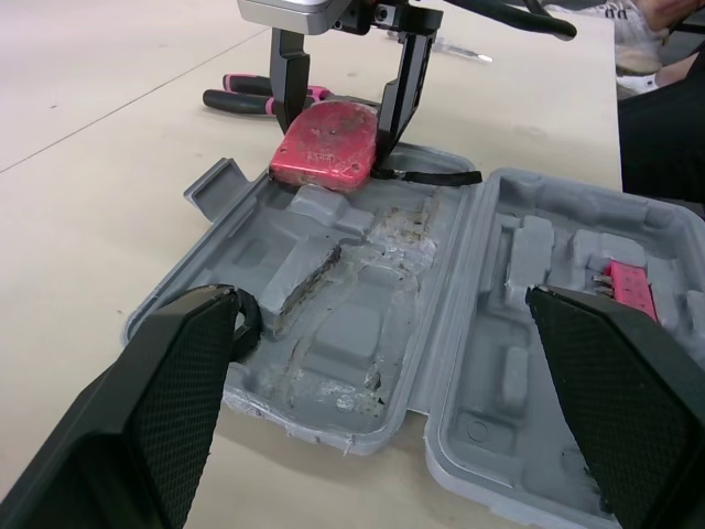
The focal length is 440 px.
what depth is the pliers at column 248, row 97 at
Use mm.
Roughly 362 mm.

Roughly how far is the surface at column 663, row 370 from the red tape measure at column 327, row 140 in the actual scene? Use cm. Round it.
About 23 cm apart.

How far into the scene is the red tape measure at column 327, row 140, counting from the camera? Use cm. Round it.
It's roughly 26 cm from the lens.

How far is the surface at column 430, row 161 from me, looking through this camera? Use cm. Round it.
28 cm from the camera.

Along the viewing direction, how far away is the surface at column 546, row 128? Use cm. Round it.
Somewhere near 36 cm.

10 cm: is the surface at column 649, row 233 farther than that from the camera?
yes

